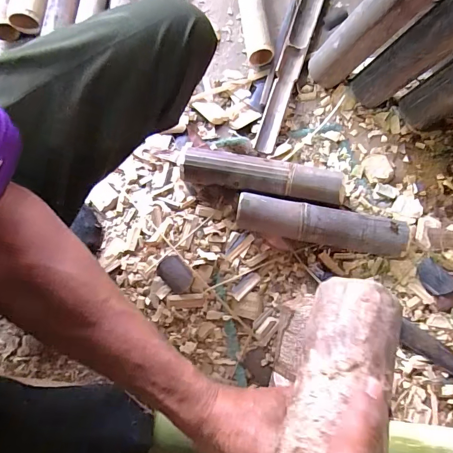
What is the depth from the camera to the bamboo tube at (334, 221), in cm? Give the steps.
Edge pixels: (237, 209), (409, 243)
True size across the view ~ 27.6 cm
Size in pixels = sqrt((409 - 237)**2 + (243 - 209)**2) = 175 px
Focal length ~ 380 px
Depth = focal length * true size / size in pixels = 380 * 27.6 / 175 = 59.9 cm
